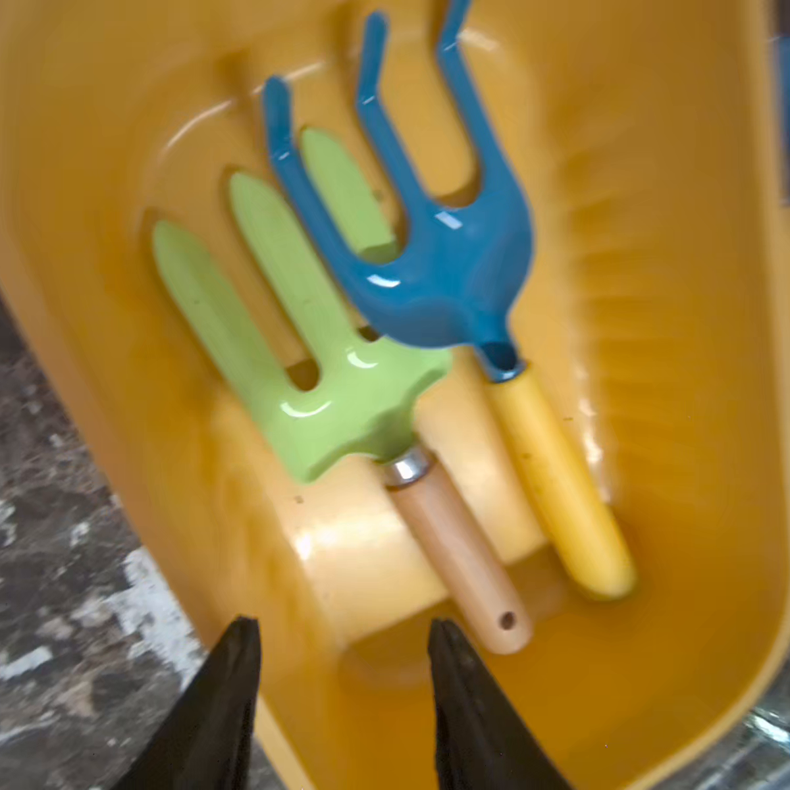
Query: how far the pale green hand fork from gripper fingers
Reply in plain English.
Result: The gap is 7.1 centimetres.
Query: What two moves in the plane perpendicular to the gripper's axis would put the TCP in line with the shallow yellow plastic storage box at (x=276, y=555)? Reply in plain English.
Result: You'd move 2.3 centimetres to the left and 2.8 centimetres down.
